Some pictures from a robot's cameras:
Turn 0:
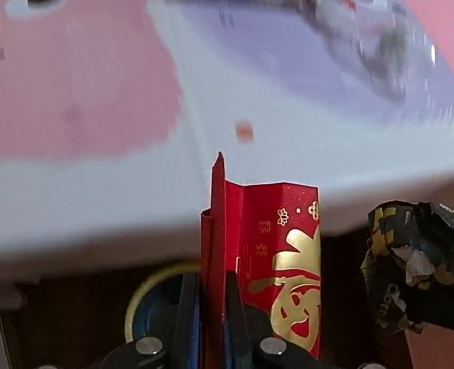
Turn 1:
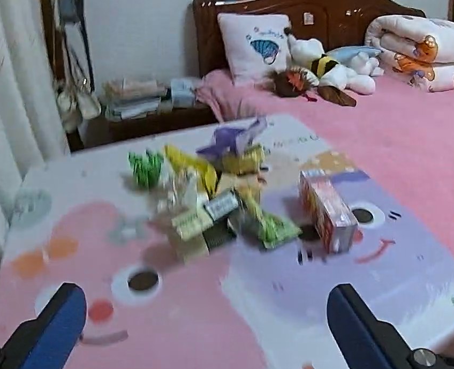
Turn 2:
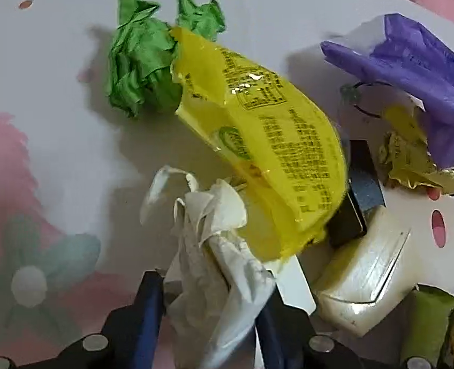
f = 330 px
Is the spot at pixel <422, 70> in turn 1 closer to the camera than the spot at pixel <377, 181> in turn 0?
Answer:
No
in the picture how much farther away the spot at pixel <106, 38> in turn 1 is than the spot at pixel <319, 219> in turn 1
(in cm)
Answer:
96.1 centimetres
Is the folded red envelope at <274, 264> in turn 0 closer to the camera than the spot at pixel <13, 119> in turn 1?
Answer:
Yes
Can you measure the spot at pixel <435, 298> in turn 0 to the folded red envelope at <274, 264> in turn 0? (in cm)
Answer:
8.6 centimetres
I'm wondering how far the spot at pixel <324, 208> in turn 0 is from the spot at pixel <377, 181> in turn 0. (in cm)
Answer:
4.8 centimetres
